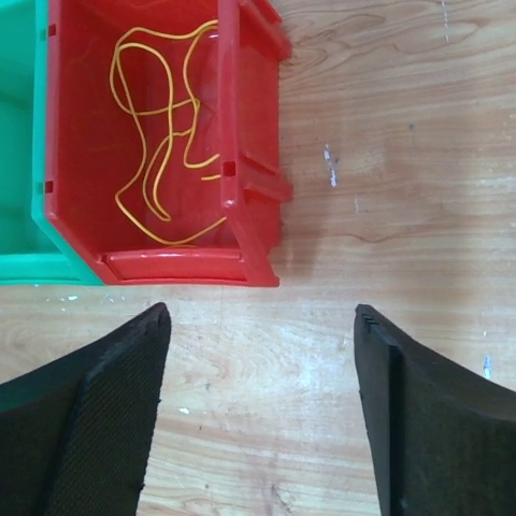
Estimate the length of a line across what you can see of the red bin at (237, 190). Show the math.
True span ≈ 13.0 cm
Edges: (46, 142), (277, 142)
Span in pixels = 277 - 46 = 231 px
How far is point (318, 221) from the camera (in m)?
0.28
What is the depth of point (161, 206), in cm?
31.7
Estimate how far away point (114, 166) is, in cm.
29.2
